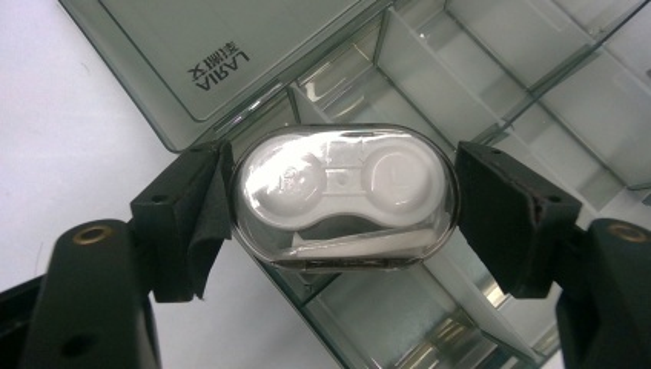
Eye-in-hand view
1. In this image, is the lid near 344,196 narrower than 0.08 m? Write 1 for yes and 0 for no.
1
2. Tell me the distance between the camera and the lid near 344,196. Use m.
0.083 m.
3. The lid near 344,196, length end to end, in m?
0.059 m.
